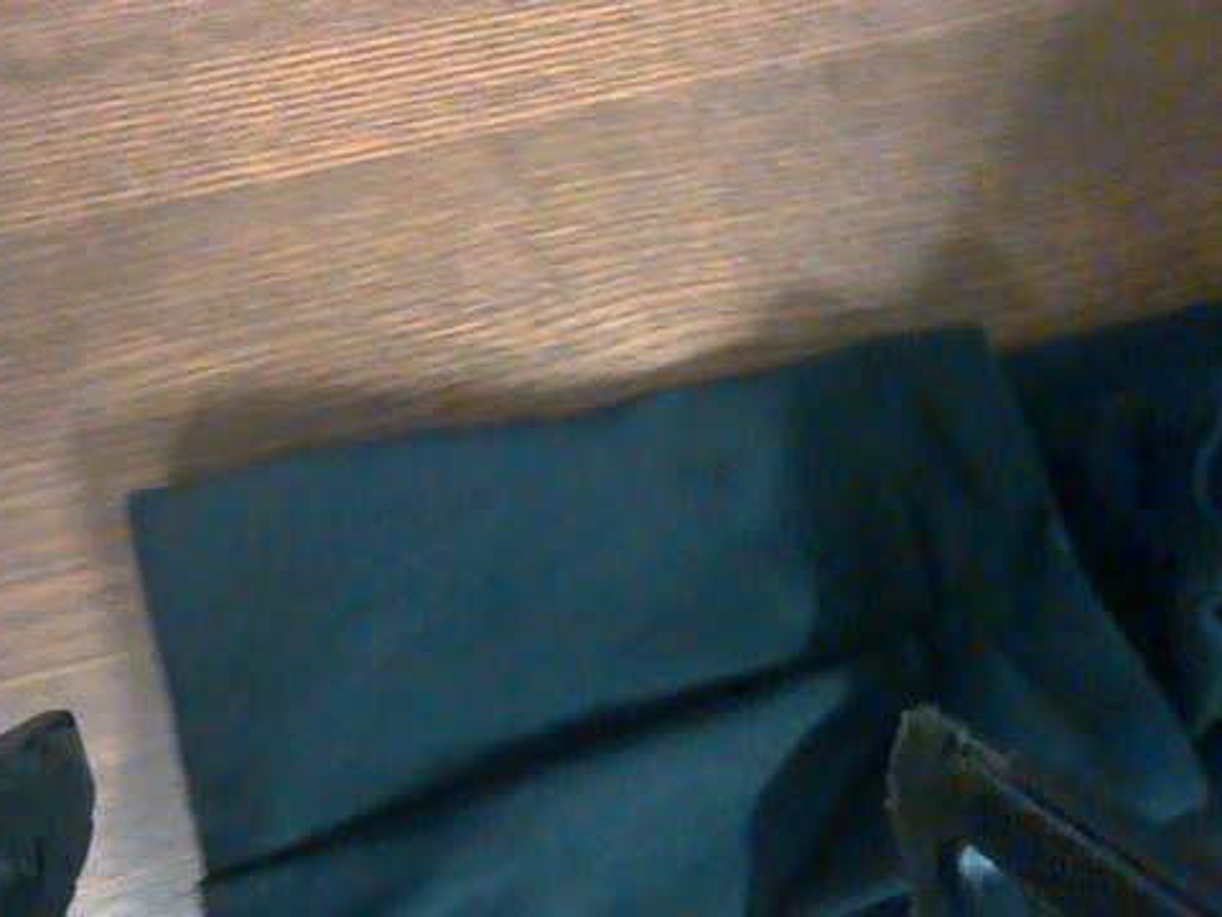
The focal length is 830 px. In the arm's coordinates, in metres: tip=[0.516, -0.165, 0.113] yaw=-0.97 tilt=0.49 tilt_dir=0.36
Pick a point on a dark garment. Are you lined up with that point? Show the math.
Dark garment: at (558, 640)
Where the gripper would land: (439, 614)
Gap right in the image ≈ 0.028 m
Gap up in the image ≈ -0.007 m
Image right, in the arm's axes = (cos(yaw), sin(yaw)) = (cos(-0.97), sin(-0.97)) = (0.565, -0.825)
Image up, in the arm's axes = (-sin(yaw), cos(yaw)) = (0.825, 0.565)
Move = gap right × image right + gap up × image up = 0.028 × (0.565, -0.825) + (-0.007) × (0.825, 0.565) = (0.010, -0.027) m
New position = tip + move = (0.516, -0.165) + (0.010, -0.027) = (0.526, -0.192) m
Length of the move = √(0.010² + (-0.027)²) = 0.029 m
Lined up (within 0.02 m)? 0.029 ≥ 0.02, so no
